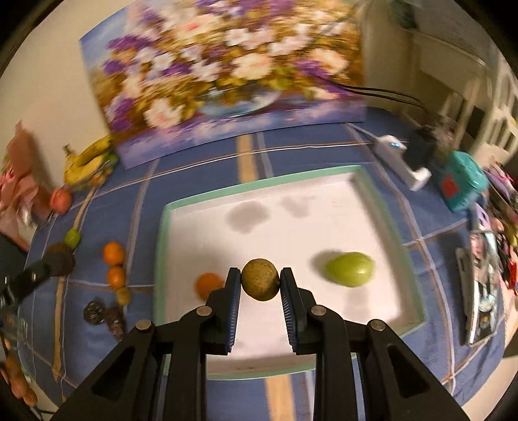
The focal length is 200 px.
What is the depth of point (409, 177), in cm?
25.8
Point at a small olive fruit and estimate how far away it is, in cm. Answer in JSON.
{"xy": [123, 295], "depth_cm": 21.9}
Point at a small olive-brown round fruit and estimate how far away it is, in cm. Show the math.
Position in the image: (260, 283)
Edge pixels: (260, 258), (260, 301)
Size in the image = 301 − 258 = 43 px
True size ≈ 2.6 cm
Depth = focal length × true size ÷ size in the image = 200 × 2.6 ÷ 43 = 12.1 cm
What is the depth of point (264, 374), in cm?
15.4
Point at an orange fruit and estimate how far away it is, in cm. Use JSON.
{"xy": [207, 285], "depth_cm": 19.6}
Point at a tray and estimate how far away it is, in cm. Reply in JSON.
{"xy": [259, 191], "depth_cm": 27.7}
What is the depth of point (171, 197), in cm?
31.9
